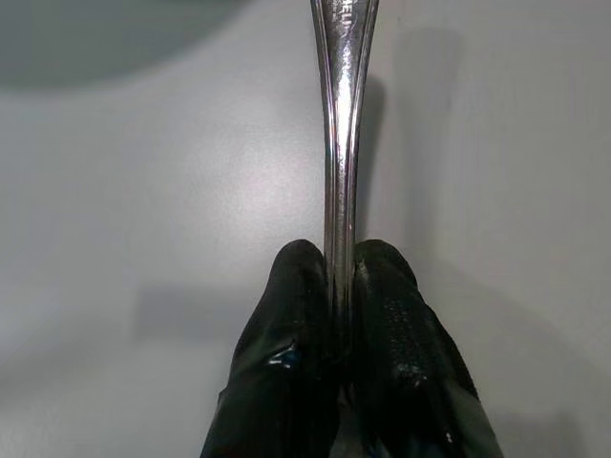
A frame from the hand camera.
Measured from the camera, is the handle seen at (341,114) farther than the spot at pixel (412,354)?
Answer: Yes.
